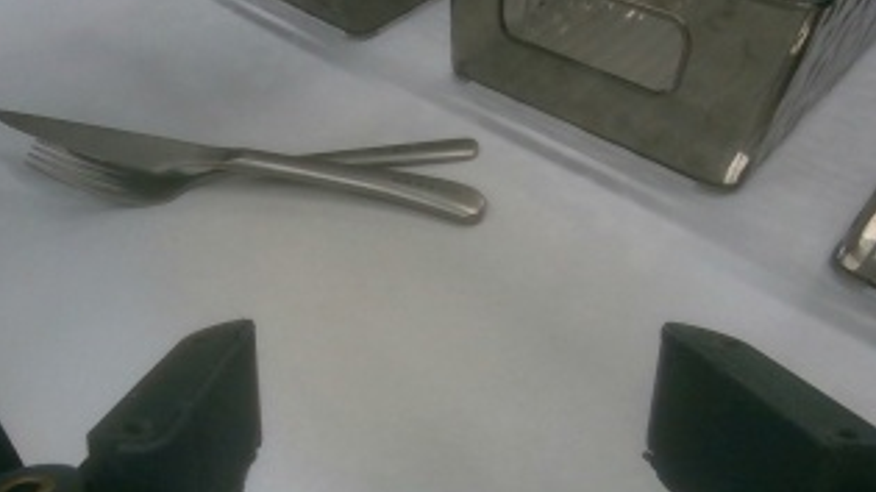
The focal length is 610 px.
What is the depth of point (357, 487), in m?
0.181
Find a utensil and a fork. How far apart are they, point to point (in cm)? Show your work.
Utensil: pixel (148, 154), depth ≈ 26.5 cm
Fork: pixel (123, 184), depth ≈ 27.1 cm
Gap across the image ≈ 1.8 cm
Depth gap = 27.1 - 26.5 = 0.6 cm
Total distance = √(gap across the image² + depth gap²) = √(1.8² + 0.6²) = 1.9 cm
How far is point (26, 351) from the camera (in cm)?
22.2
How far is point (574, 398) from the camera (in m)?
0.193
